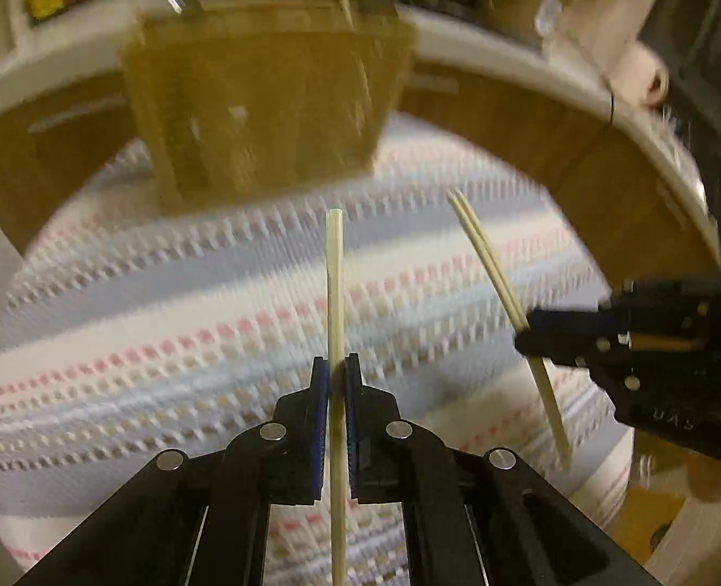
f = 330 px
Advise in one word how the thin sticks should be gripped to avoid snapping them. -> Gently
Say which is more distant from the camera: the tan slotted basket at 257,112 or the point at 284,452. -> It's the tan slotted basket at 257,112.
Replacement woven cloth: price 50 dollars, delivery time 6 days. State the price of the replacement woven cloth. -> The replacement woven cloth costs 50 dollars.
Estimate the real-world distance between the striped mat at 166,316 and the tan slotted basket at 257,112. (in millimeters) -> I'd say 128 millimeters.
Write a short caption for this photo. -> Robot grippers handling thin sticks
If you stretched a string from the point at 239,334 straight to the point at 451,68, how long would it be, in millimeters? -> Around 408 millimeters.
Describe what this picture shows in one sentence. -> Black robotic grippers hold thin, pale sticks above a striped woven cloth, with a yellowish-brown container at the far side.
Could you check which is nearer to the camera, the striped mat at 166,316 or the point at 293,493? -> the point at 293,493
